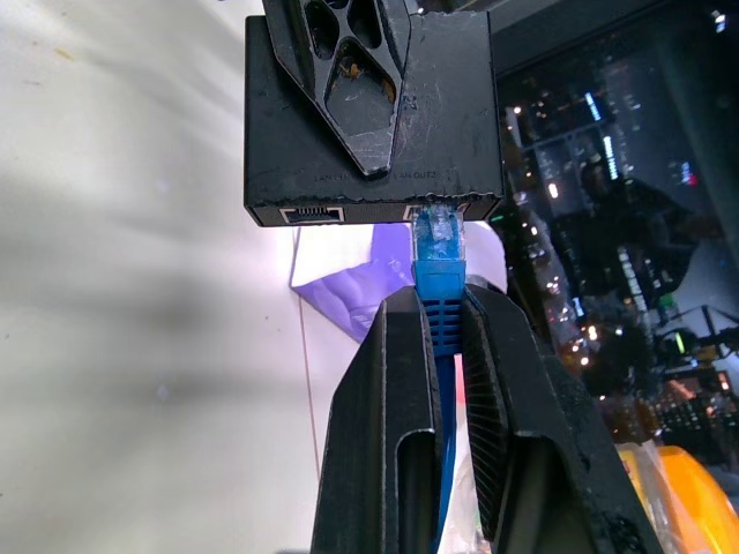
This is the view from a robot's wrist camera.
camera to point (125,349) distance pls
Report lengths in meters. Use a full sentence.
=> In this image, the depth of point (125,349) is roughly 0.183 m.
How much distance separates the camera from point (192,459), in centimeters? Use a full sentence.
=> Point (192,459) is at a depth of 19.5 cm.
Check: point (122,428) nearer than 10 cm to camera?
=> No.
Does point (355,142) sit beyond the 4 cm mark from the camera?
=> Yes.
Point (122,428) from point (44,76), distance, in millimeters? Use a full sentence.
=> Measured point to point, point (122,428) and point (44,76) are 149 mm apart.
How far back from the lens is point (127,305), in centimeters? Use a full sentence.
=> In this image, the depth of point (127,305) is roughly 19.0 cm.
